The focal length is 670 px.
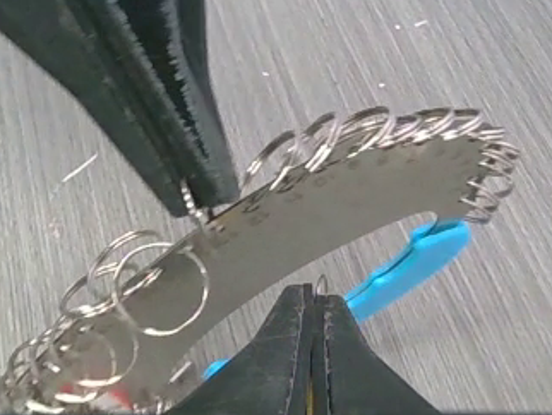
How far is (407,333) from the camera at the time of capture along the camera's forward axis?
331 mm

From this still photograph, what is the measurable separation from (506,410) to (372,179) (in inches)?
8.01

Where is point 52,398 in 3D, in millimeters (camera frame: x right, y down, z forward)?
(-60, 52, 184)

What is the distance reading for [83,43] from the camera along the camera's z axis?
116mm

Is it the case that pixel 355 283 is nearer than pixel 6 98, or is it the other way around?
pixel 355 283

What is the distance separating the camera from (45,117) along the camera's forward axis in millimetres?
386

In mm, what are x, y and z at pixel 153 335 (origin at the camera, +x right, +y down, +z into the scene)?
(-32, 34, 180)

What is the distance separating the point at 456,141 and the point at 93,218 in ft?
0.777

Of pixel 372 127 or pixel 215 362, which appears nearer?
pixel 372 127

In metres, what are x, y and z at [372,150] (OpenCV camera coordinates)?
(0.023, -0.013, 0.156)

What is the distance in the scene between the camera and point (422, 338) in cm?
33.0

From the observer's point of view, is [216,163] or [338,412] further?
[216,163]

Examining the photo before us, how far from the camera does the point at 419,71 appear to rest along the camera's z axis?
429mm

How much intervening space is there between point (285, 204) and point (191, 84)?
0.042 metres

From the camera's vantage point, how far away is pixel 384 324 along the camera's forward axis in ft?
1.090

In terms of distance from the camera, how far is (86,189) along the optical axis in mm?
363

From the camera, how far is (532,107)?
16.58 inches

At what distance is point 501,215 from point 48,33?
1.017 ft

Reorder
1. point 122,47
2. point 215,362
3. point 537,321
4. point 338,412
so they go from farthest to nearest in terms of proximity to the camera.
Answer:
point 537,321, point 215,362, point 122,47, point 338,412

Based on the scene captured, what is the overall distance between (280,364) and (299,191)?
0.065 m

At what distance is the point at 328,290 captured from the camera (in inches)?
13.61

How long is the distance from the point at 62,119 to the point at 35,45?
28.3 cm

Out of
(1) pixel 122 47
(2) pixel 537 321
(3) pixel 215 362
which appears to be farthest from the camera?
(2) pixel 537 321
